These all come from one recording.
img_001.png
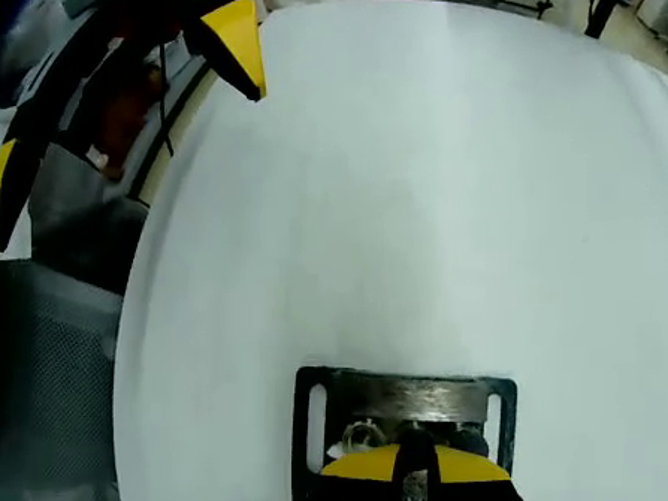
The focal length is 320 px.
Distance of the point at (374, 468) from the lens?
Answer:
about 76 mm
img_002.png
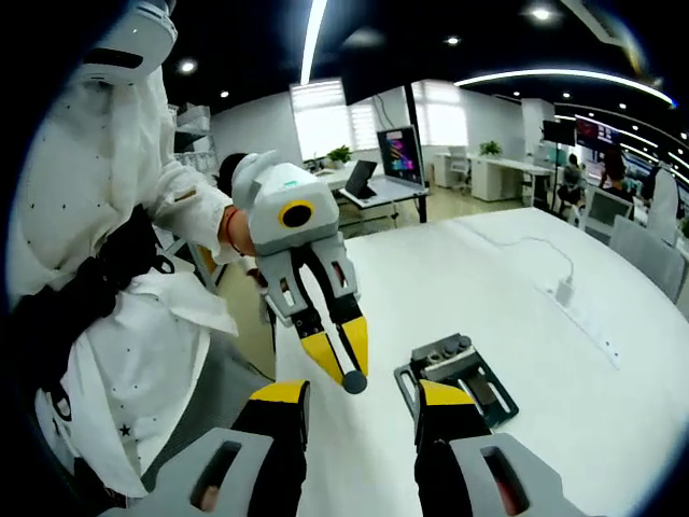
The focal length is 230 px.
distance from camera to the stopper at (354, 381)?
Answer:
about 155 mm
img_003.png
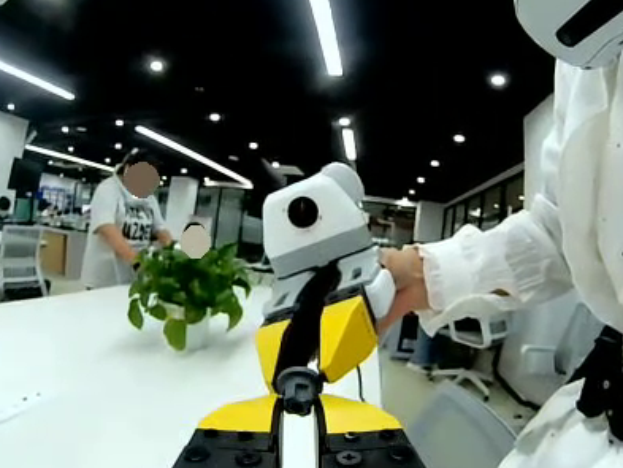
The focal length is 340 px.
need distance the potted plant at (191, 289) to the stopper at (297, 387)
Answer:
about 724 mm
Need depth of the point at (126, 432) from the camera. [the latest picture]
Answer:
about 400 mm
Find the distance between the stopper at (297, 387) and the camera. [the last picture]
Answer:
about 122 mm
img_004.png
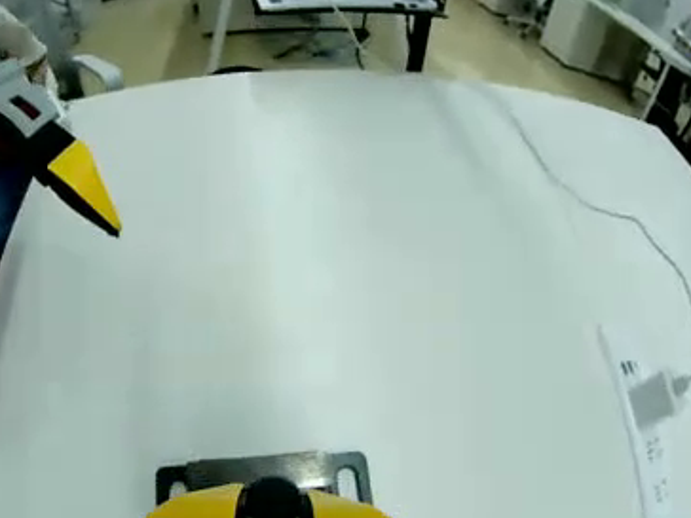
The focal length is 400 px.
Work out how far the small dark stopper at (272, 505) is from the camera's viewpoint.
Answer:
about 100 mm
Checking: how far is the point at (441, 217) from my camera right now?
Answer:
about 384 mm
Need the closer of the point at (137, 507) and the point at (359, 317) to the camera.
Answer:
the point at (137, 507)
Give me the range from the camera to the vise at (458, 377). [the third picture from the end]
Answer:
about 250 mm
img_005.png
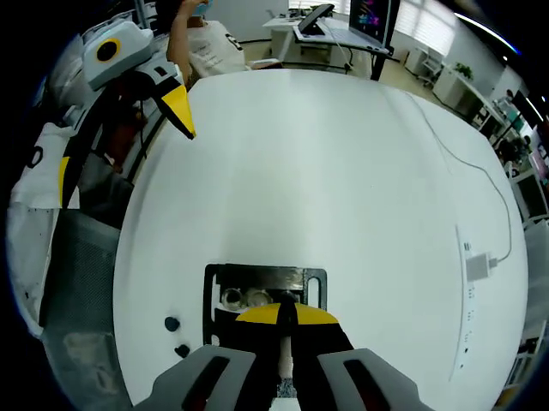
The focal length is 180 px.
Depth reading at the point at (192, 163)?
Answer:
about 252 mm
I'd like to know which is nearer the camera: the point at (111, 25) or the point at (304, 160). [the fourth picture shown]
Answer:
the point at (304, 160)
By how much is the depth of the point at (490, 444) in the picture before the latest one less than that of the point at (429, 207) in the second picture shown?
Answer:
2902 mm
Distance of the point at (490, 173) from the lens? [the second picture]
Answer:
about 2870 mm
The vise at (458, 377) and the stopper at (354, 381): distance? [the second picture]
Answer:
about 170 mm
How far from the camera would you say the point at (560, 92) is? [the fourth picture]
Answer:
about 2415 mm
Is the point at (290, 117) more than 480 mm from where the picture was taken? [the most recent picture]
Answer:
nope
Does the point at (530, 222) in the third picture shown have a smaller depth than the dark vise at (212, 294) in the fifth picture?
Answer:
nope
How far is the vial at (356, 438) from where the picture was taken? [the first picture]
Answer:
about 124 mm
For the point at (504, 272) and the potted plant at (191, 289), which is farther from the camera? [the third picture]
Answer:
the potted plant at (191, 289)
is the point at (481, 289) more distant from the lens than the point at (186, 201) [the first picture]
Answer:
nope
